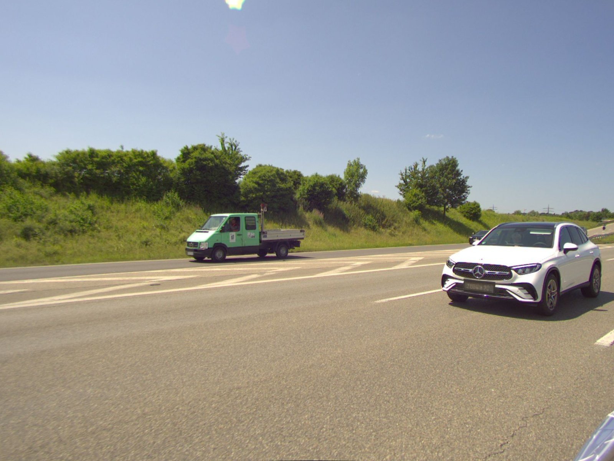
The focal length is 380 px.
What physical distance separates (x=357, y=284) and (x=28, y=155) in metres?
23.5

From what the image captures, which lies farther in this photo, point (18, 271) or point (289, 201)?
point (289, 201)

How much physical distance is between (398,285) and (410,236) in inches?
1239

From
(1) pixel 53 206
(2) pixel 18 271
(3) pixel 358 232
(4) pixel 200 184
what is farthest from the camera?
(3) pixel 358 232

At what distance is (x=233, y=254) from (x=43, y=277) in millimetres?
7176

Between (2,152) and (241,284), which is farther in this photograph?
(2,152)

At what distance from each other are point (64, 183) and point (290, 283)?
65.7ft

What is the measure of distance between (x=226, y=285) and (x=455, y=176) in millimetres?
47095

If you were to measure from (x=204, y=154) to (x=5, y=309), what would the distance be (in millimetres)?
22554

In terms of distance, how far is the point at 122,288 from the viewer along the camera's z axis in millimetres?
9031

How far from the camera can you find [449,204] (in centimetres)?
5050

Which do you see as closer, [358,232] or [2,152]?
[2,152]

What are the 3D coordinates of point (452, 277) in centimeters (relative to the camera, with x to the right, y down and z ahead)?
(297, 91, 772)

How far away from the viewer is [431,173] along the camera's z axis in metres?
50.7

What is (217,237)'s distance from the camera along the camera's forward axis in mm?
16336

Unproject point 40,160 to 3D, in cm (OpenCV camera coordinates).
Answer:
(-1598, -404, 2312)

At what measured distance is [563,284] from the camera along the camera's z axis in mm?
6741

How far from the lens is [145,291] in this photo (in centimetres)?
873

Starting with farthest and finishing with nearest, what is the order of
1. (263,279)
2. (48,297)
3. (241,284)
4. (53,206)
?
(53,206)
(263,279)
(241,284)
(48,297)

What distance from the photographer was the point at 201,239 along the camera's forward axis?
659 inches

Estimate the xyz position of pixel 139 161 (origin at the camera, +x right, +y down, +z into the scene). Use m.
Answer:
(-11.61, -4.62, 26.56)

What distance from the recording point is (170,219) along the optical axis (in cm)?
2486

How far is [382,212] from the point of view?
40510 mm
